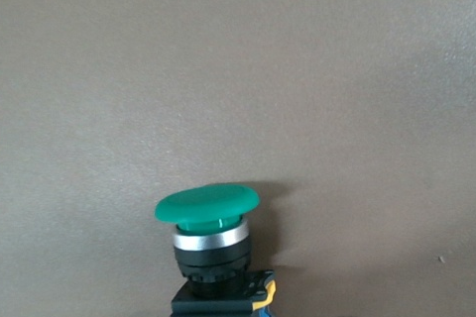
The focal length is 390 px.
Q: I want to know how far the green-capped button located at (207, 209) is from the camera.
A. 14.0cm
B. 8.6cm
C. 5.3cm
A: A. 14.0cm
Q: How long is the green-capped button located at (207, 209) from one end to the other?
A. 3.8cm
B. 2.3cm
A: A. 3.8cm
